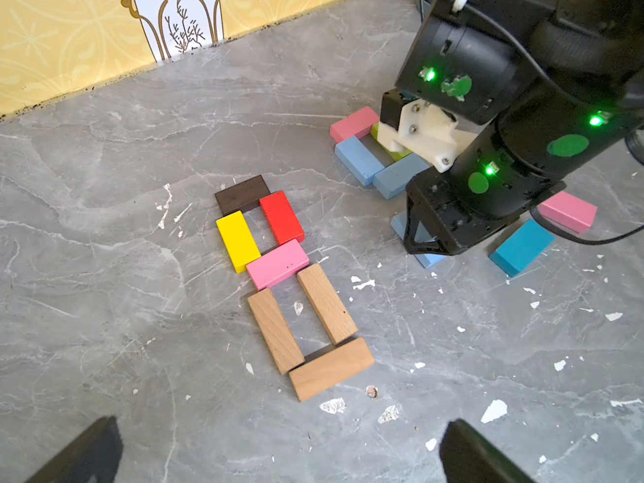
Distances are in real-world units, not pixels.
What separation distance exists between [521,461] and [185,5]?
0.650 m

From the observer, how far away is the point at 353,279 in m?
0.350

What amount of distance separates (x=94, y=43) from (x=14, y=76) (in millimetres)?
120

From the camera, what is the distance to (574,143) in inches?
7.67

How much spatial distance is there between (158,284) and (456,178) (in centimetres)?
29.0

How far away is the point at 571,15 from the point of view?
6.76 inches

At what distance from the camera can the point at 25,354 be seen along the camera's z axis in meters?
0.283

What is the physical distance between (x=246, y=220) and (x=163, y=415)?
7.93 inches

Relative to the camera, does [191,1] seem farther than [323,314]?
Yes

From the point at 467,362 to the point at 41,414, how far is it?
0.389 m

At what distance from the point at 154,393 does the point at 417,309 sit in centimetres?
26.0

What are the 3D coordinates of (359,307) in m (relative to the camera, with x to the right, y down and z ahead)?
(0.036, 0.061, 0.337)

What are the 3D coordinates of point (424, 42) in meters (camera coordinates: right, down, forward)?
(0.052, -0.097, 0.185)

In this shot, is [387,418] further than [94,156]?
No

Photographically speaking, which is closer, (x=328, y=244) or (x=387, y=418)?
(x=387, y=418)

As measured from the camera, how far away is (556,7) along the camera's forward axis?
17.4 cm

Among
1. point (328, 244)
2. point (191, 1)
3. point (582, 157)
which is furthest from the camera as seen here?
point (191, 1)

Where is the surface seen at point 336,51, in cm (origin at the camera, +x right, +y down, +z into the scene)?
(1.9, -27.2, 52.2)

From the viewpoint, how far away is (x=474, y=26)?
0.587 ft

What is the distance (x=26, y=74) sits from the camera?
16.63 inches

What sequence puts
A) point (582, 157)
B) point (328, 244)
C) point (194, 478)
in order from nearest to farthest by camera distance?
point (582, 157) → point (194, 478) → point (328, 244)

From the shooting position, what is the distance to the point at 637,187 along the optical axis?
43.1cm

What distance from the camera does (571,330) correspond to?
0.345 m
